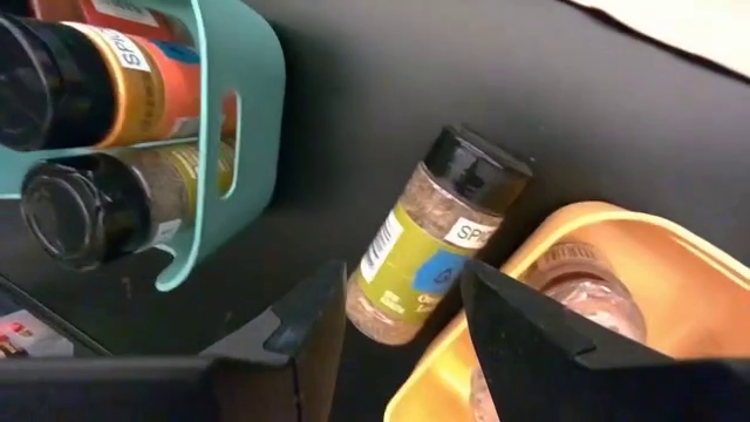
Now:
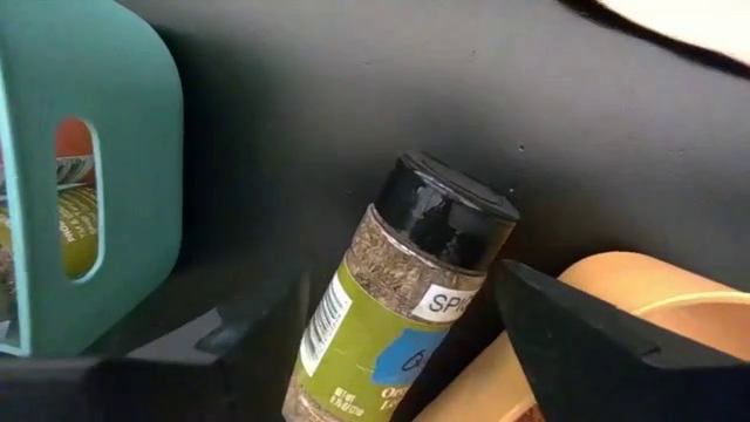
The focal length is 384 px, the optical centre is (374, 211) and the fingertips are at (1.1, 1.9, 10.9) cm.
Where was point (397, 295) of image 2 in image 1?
[436, 227]
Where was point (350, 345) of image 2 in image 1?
[399, 260]
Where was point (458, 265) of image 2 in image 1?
[484, 207]
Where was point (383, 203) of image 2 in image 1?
[431, 160]
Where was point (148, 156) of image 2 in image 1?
[264, 117]
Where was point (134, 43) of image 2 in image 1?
[260, 36]
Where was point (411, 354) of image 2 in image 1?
[442, 270]
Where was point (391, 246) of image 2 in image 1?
[435, 191]
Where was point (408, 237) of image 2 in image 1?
[448, 185]
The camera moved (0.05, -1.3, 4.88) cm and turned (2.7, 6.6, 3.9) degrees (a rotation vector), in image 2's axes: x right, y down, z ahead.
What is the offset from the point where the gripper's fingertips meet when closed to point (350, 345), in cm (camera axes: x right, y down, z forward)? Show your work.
In image 1: (399, 260)
Lens distortion: small
With the camera's turn undone = (399, 260) rotated by (-2.7, -6.6, -3.9) degrees = (359, 278)
Shift in y = 278 - 345 = -67 px
Pixels from centre = 278 - 211 = 67 px
Depth = (focal length × move down - pixels from centre × move ahead) / shift = (384 × (-1.3) - 67 × 4.88) / (-67) = (-499.2 - 326.96) / (-67) = -826.16 / (-67) = 12.3 cm
Right of the camera = (x - centre x) × depth / focal length = (350 - 374) × 12.3 / 384 = -0.8 cm
Down from the camera = (y - centre y) × depth / focal length = (345 - 211) × 12.3 / 384 = 4.3 cm
From the fingertips = (right, down, depth) - fingertips = (-0.8, 4.3, 12.3) - (1.1, 1.9, 10.9) = (-1.9, 2.4, 1.4) cm
Between the fingers? no
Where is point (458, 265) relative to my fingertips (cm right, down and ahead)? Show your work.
In image 1: (484, 207)
Lens distortion: small
With the camera's turn undone = (484, 207) rotated by (-2.7, -6.6, -3.9) degrees = (438, 219)
Shift in y = 219 - 265 = -46 px
Pixels from centre = 219 - 211 = 8 px
Depth = (focal length × move down - pixels from centre × move ahead) / shift = (384 × (-1.3) - 8 × 4.88) / (-46) = (-499.2 - 39.04) / (-46) = -538.24 / (-46) = 11.7 cm
Right of the camera = (x - centre x) × depth / focal length = (458 - 374) × 11.7 / 384 = 2.6 cm
Down from the camera = (y - centre y) × depth / focal length = (265 - 211) × 11.7 / 384 = 1.6 cm
From the fingertips = (right, down, depth) - fingertips = (2.6, 1.6, 11.7) - (1.1, 1.9, 10.9) = (1.5, -0.3, 0.8) cm
Between the fingers? maybe
